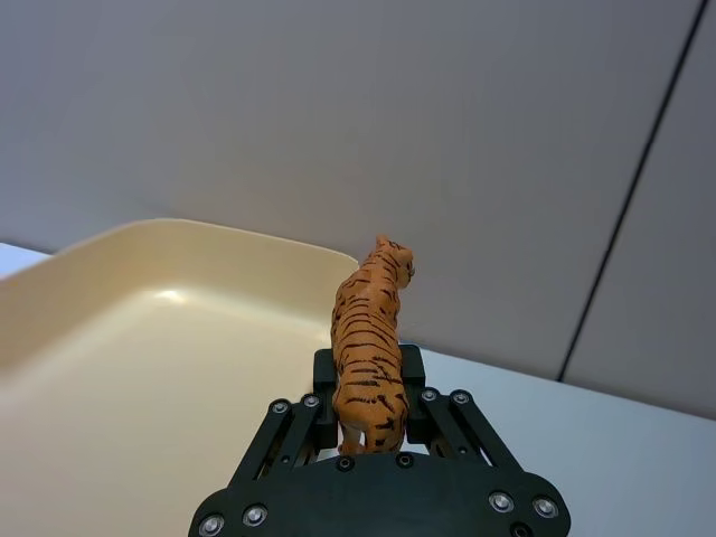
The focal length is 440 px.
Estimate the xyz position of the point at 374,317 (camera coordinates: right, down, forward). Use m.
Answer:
(0.007, 0.018, 0.162)

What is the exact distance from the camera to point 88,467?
279 mm

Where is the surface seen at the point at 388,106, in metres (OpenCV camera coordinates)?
(0.025, -0.123, 0.334)

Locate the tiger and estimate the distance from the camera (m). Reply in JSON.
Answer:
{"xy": [371, 335], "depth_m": 0.158}

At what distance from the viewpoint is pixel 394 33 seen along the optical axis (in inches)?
12.19

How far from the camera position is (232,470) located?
0.937 ft

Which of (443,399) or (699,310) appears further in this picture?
(699,310)

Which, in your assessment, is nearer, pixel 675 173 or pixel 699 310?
pixel 675 173

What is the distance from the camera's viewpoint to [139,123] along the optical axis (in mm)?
396

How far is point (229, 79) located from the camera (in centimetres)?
35.6

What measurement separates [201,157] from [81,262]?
135 mm

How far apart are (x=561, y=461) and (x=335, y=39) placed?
1.152 ft

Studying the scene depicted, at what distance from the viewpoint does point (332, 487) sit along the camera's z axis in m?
0.11

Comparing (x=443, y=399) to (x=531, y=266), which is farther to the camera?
(x=531, y=266)

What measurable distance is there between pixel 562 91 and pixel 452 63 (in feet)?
0.26

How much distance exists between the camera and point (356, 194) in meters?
0.38

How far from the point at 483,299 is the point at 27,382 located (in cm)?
37.0

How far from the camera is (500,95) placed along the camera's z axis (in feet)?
1.02
